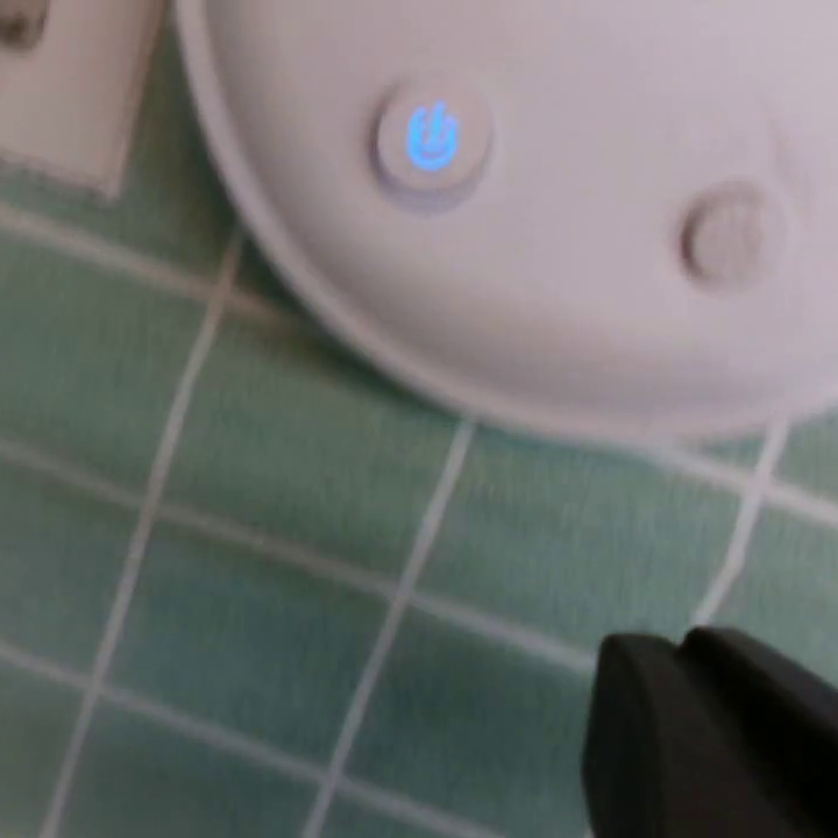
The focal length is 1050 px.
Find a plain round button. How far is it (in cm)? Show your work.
Location: (723, 236)
Edge pixels: (734, 184), (734, 288)
Span in the image = 288 - 184 = 104 px
True span ≈ 1.4 cm
Distance from the camera = focal length * true span / span in the image = 1050 * 1.4 / 104 = 14.1 cm
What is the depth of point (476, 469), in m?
0.182
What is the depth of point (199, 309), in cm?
18.4
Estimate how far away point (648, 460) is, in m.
0.178
